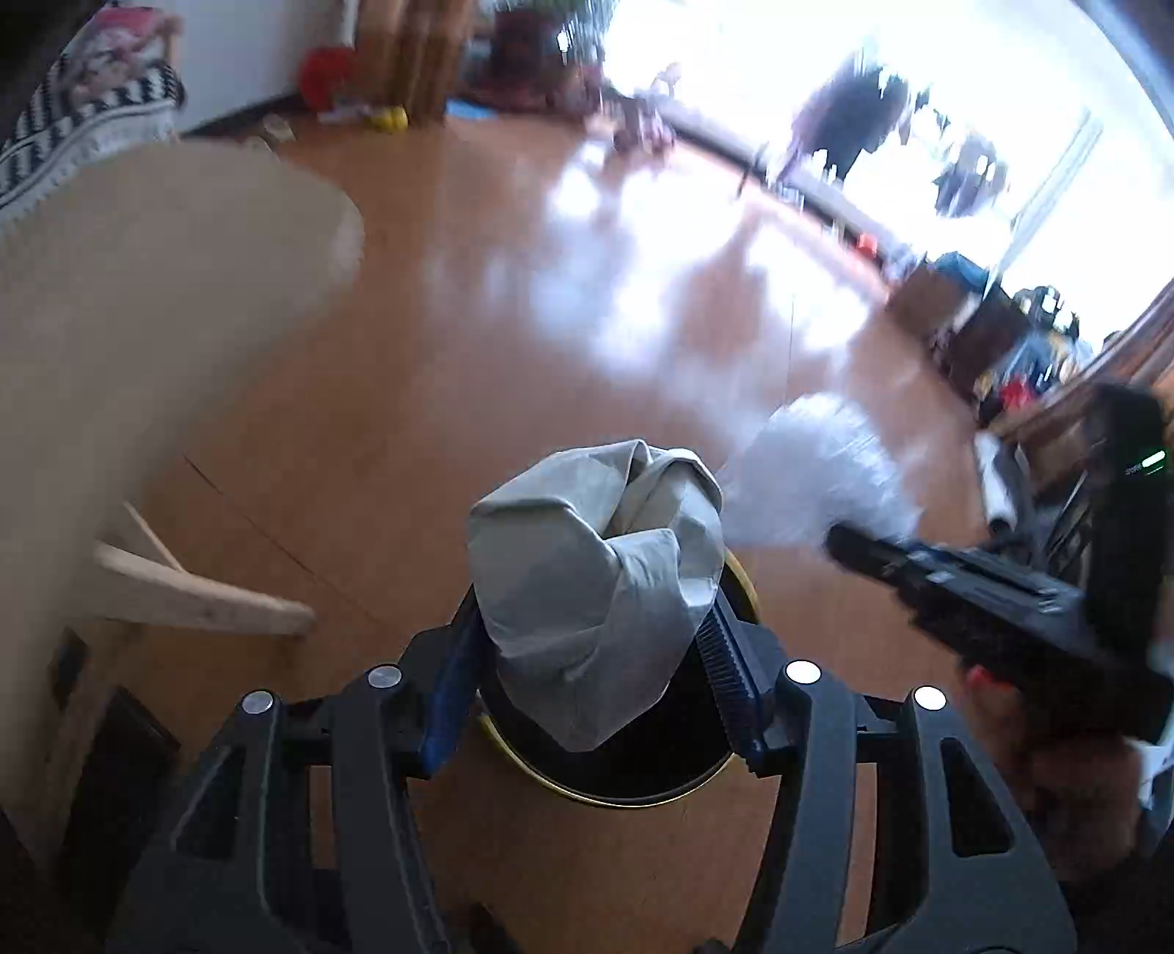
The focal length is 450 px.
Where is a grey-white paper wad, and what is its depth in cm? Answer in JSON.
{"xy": [596, 558], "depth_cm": 8.9}
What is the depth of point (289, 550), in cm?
47.9
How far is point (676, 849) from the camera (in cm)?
43.2
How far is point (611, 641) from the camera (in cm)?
9.3
